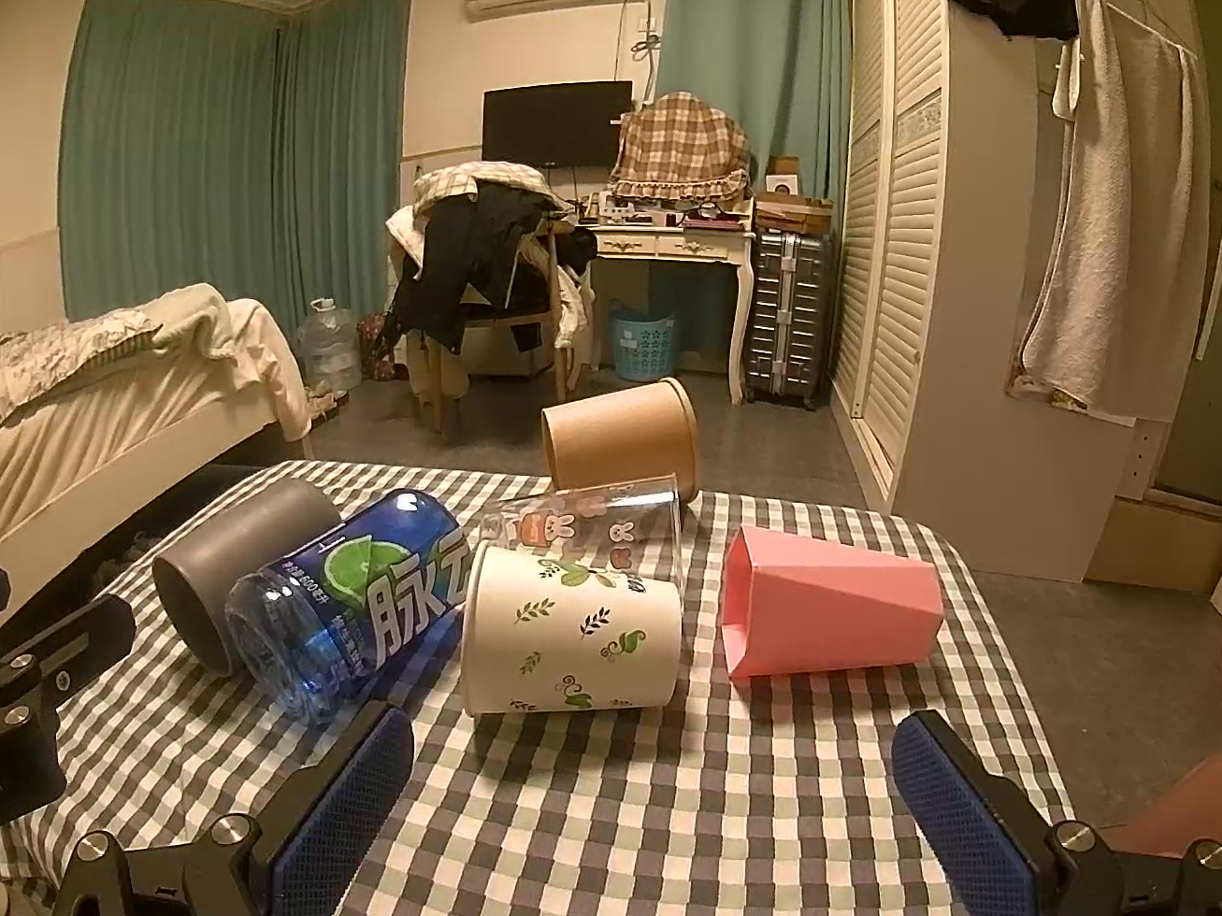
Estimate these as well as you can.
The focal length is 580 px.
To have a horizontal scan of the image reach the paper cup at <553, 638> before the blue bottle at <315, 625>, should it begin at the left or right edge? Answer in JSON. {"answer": "right"}
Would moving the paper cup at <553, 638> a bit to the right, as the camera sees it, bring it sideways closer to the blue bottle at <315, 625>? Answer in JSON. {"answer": "no"}
